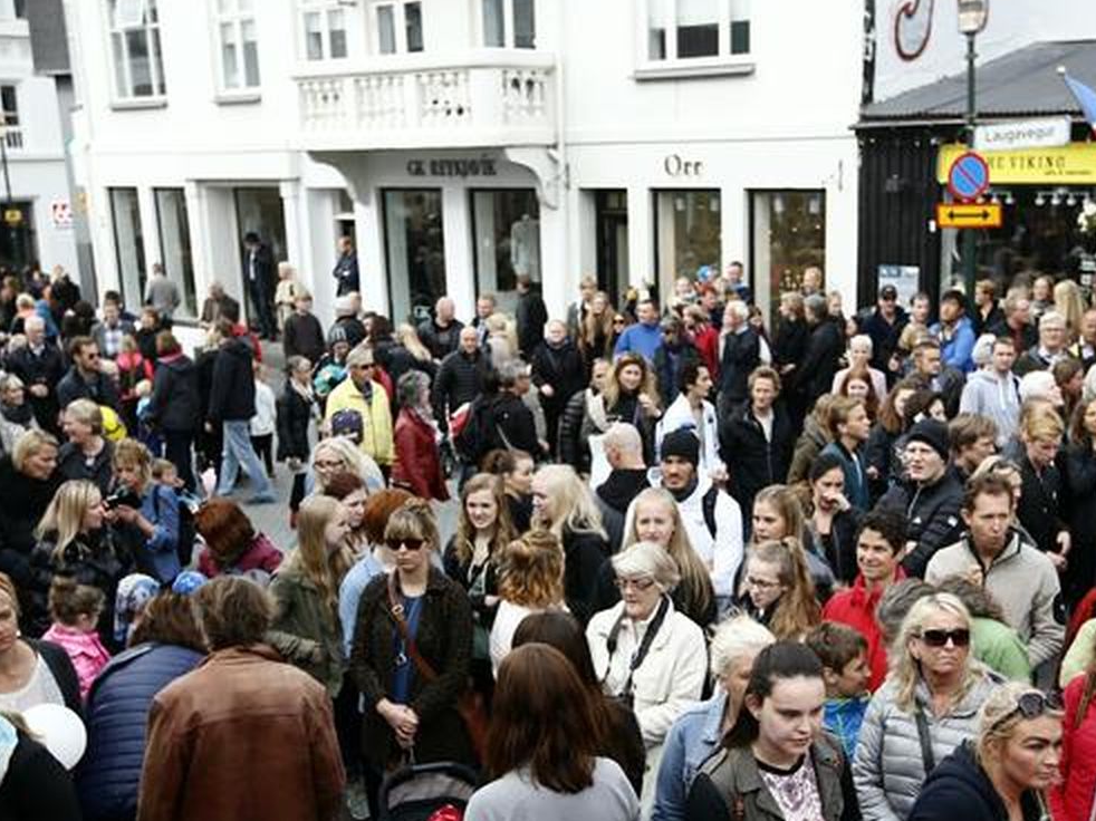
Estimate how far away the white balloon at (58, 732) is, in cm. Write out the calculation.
Edges: (21, 712), (77, 766)
Real span ≈ 25.7 cm
Span in pixels = √((77 − 21)² + (766 − 712)²) = 78 px
Focal length ≈ 1340 px
Distance from the camera = focal length × real span / span in pixels = 1340 × 25.7 / 78 = 441.5 cm
